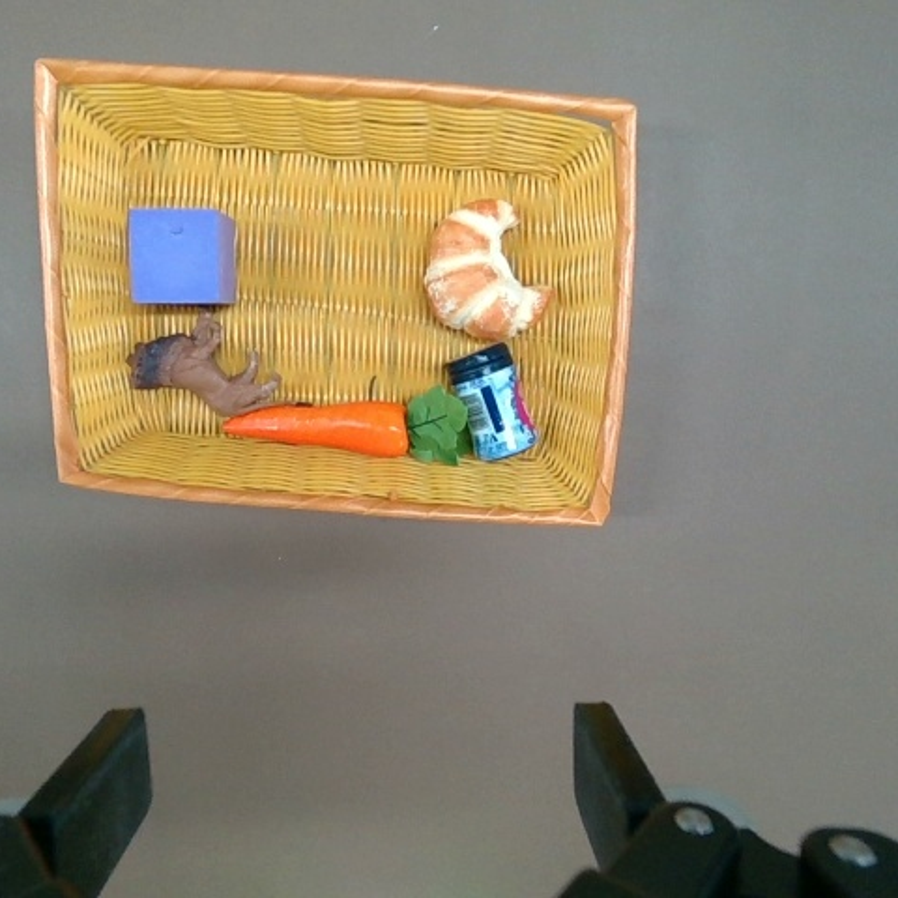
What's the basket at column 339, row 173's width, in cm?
Approximately 39.5 centimeters.
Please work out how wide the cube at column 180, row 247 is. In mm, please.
Approximately 68 millimeters.
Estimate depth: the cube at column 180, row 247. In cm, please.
Approximately 48.7 centimeters.
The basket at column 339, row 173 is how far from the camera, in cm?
Approximately 53.4 centimeters.
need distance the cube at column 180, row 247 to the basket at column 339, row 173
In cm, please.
Approximately 13.2 centimeters.
